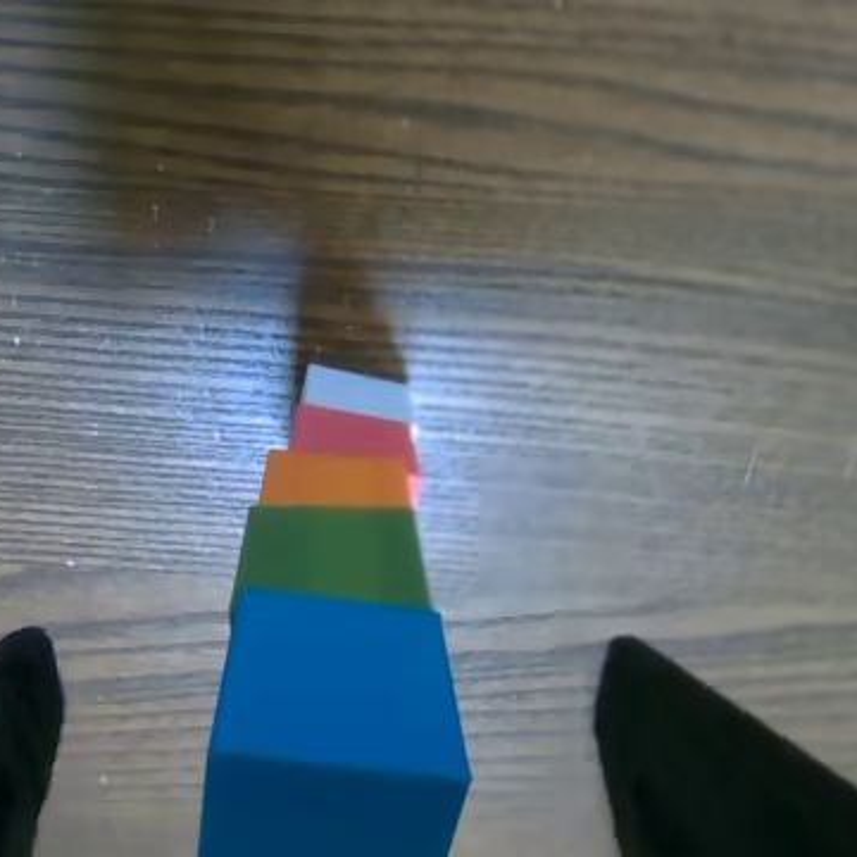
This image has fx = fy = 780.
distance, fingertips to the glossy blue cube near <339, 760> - 26 millimetres
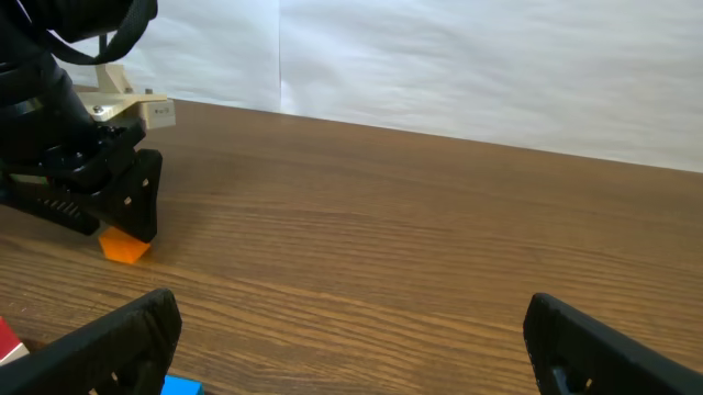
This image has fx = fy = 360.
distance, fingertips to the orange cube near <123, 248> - 298 millimetres
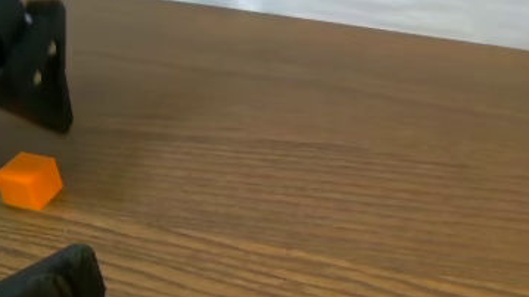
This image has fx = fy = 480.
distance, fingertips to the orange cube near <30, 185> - 294 millimetres
